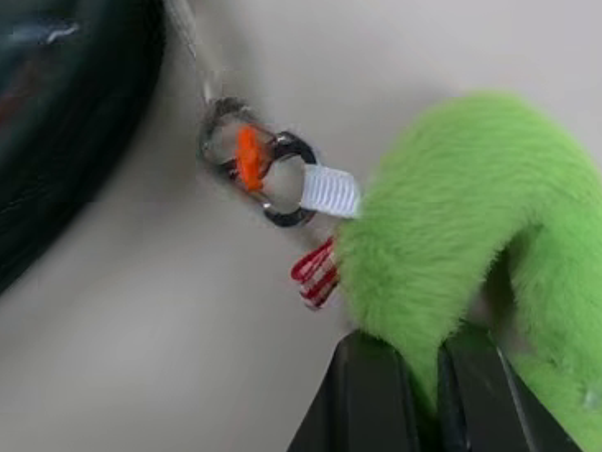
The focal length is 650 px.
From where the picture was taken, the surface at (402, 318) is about eight centimetres away.
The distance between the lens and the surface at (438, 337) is eight centimetres.
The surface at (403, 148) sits nine centimetres from the camera.
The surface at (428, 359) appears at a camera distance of eight centimetres.
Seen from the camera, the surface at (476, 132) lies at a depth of nine centimetres.
